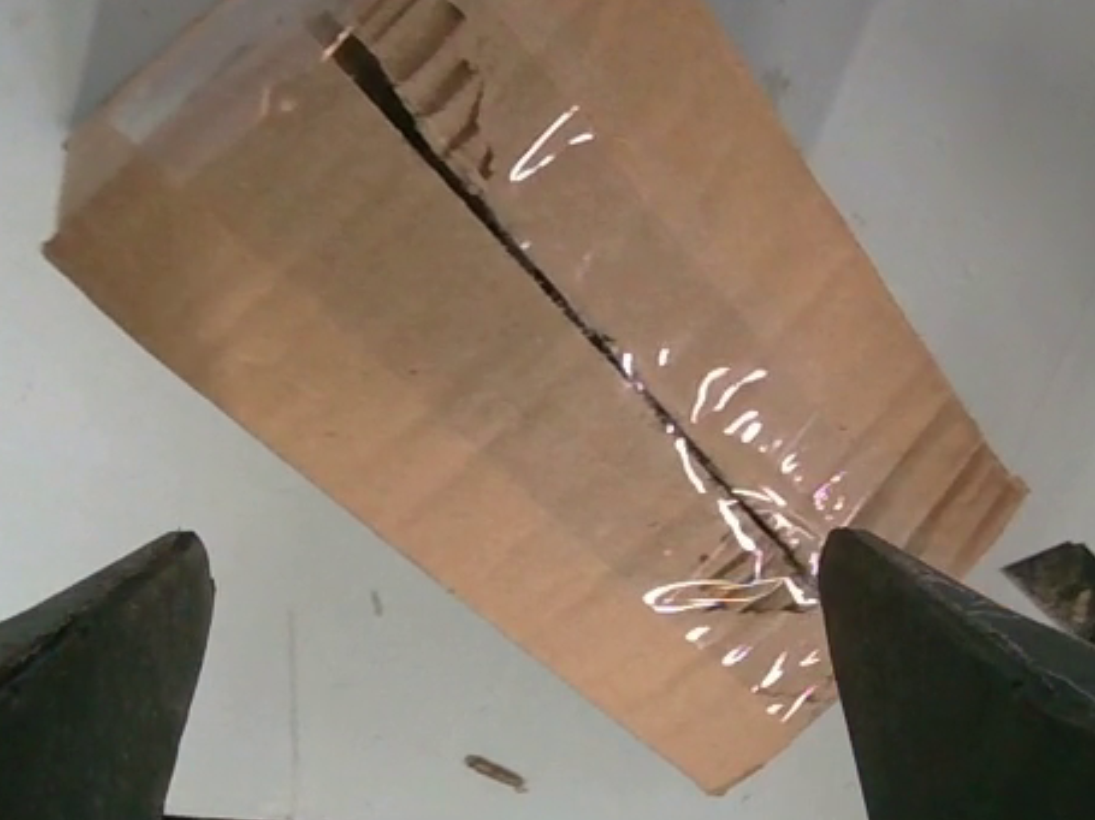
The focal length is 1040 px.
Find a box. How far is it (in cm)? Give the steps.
Location: (456, 220)
Opposite edges: (355, 513), (768, 106)
Size in the image = √((768 - 355)² + (513 - 106)²) = 580 px
Real size ≈ 9.5 cm
Depth = focal length · real size / size in the image = 1040 · 9.5 / 580 = 17.0 cm
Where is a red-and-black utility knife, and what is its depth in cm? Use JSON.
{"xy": [1064, 575], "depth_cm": 23.4}
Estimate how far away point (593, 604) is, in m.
0.19
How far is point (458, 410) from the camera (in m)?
0.17
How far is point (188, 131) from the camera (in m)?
0.14
